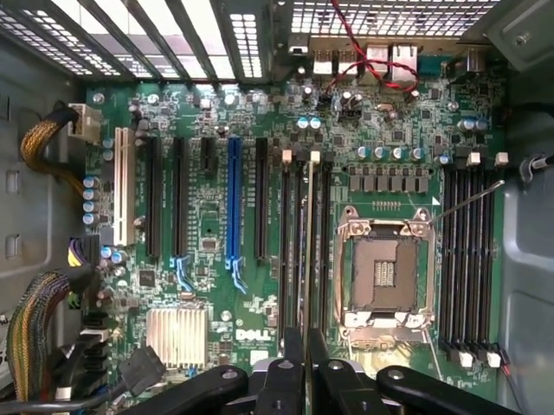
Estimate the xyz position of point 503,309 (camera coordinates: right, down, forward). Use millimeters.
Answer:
(174, 75, 258)

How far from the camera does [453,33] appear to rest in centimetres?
21.7

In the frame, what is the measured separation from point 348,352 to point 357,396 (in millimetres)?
188

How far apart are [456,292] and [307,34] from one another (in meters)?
0.22

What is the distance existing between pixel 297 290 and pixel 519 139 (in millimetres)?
198

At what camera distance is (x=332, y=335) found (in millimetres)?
263

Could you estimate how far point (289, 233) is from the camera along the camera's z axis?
260mm

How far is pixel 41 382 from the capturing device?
0.19 meters

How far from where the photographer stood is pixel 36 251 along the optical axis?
22.1cm

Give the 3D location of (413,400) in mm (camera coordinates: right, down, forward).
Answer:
(38, 53, 94)

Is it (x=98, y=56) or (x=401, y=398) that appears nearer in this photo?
(x=401, y=398)

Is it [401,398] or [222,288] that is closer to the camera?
[401,398]

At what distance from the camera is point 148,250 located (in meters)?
0.25

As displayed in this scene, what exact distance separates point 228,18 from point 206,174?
0.12 metres

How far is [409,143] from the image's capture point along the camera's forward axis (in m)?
0.26

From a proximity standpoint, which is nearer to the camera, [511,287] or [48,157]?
[48,157]

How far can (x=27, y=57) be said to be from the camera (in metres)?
0.21

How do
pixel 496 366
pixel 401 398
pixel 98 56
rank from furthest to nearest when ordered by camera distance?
pixel 496 366, pixel 98 56, pixel 401 398

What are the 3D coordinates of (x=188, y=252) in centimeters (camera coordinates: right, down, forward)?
(-6.8, 3.1, 26.2)

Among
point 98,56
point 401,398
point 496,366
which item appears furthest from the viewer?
point 496,366

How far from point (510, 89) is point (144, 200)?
0.951 ft

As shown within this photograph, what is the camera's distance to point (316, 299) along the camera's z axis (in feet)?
0.85

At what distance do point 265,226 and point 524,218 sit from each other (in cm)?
18.9
